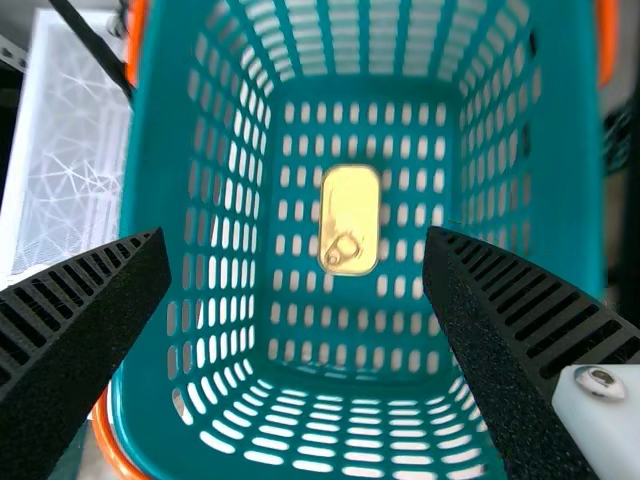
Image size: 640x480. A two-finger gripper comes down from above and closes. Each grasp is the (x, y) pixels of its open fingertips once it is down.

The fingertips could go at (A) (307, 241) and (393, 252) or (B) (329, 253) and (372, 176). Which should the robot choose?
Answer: A

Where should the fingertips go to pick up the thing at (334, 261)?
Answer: [[312, 222], [389, 225]]

